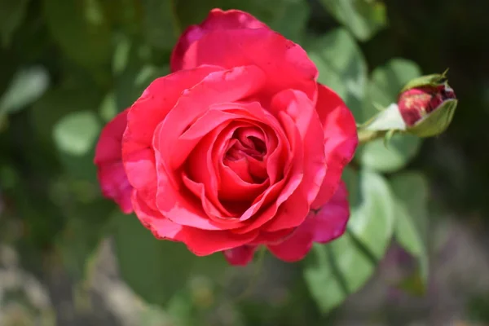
Operator: Can you estimate how far the rose petal @ (184,147) is from point (297,191)?
Robot: Straight line: 4.0 centimeters.
Operator: What's the spatial distance between the rose bud @ (427,105) and the outer rose petal @ (148,123)?
Robot: Close to 9.5 centimeters.
Operator: Checking: how far is the outer rose petal @ (148,123) from my camera right now?
Robot: 23.7 centimeters or so.
Operator: Please give distance of the rose bloom @ (234,146) from point (202,145).
Robot: I get 1.1 centimeters.
Operator: For this image, is the camera closer to point (86,45) or not, when compared with the rose bud @ (427,105)? True or false?
Robot: false
Operator: Which of point (297,191) and point (345,266) is at the greater distance from the camera?
Robot: Point (345,266) is more distant.
Operator: Looking at this photo, what's the depth of the rose petal @ (184,147)?
Robot: I'd estimate 23.9 centimeters.
